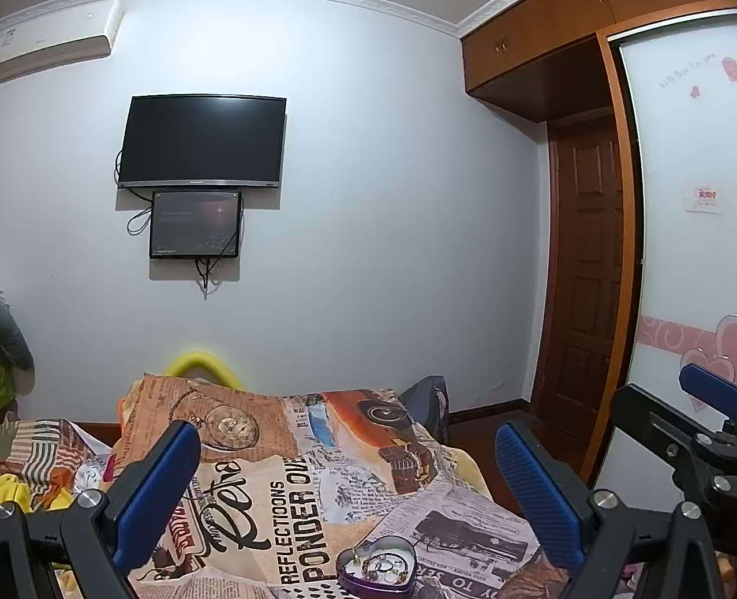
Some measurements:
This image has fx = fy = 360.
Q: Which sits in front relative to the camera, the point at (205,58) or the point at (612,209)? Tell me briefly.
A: Going with the point at (205,58).
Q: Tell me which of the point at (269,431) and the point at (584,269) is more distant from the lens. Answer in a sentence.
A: The point at (584,269), it's more distant.
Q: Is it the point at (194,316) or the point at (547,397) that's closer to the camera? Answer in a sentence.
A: The point at (194,316) is closest.
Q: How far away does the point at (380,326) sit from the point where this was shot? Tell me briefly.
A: 1.80m or so.
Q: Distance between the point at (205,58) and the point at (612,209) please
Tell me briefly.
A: Approximately 2.28m.
